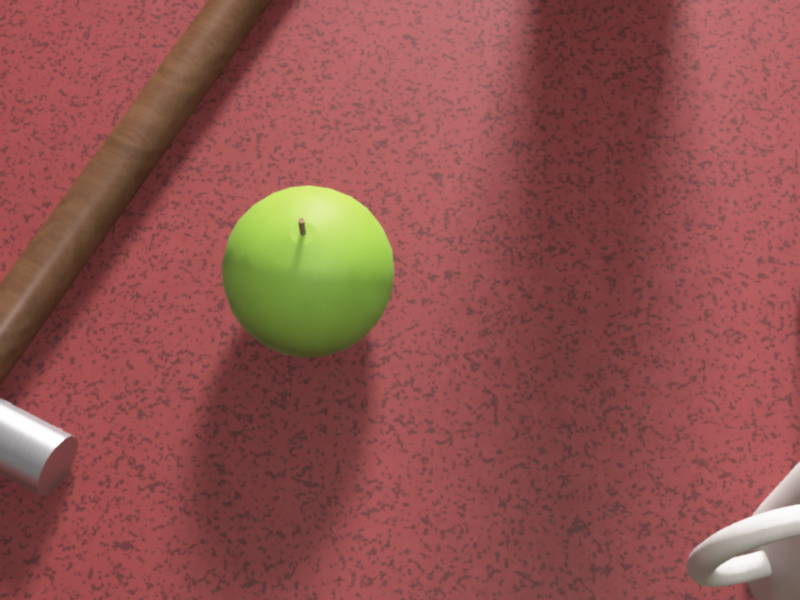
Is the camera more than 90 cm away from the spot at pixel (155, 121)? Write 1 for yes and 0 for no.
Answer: 0
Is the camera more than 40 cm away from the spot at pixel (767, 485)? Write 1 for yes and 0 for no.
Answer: 1
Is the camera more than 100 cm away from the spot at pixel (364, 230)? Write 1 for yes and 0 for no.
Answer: 0
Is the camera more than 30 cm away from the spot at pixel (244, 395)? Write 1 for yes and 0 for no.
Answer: 1
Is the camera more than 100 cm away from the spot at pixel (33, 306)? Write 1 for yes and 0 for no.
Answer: 0
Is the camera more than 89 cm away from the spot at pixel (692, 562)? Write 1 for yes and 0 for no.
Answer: 0
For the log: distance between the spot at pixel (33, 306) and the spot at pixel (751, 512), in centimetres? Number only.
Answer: 31.1
